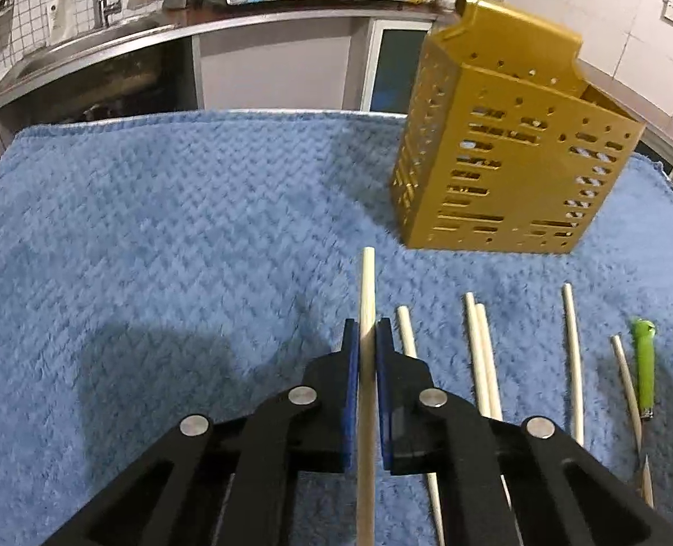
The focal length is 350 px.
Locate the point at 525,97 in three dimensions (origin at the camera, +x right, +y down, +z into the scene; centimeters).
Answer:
(9.7, -9.0, 14.3)

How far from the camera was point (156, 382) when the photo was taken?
159 millimetres

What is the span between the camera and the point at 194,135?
0.985 ft

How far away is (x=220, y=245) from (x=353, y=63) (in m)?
1.119

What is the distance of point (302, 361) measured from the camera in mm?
176

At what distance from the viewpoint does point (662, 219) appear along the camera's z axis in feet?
1.010

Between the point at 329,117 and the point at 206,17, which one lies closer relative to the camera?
the point at 329,117

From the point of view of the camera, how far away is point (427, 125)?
0.617 ft

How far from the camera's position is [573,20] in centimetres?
95.7

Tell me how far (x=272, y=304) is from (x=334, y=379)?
0.380ft

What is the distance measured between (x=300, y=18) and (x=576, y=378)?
1.008 metres

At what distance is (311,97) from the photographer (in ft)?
3.588

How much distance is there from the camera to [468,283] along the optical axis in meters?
0.218

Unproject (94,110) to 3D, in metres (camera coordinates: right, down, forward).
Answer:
(-0.659, -0.409, 0.678)

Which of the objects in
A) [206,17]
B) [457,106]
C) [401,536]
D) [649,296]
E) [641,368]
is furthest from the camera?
[206,17]

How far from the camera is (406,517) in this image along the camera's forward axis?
12.9cm

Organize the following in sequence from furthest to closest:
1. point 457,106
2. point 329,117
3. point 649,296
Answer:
point 329,117 > point 649,296 > point 457,106

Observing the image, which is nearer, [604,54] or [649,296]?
[649,296]

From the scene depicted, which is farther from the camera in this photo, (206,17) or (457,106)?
(206,17)

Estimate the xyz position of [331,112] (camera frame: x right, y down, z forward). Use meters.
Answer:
(-0.008, -0.169, 0.341)

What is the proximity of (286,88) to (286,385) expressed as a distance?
1.067 metres

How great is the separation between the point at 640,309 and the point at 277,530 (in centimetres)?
31.8

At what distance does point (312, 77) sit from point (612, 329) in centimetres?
112.9
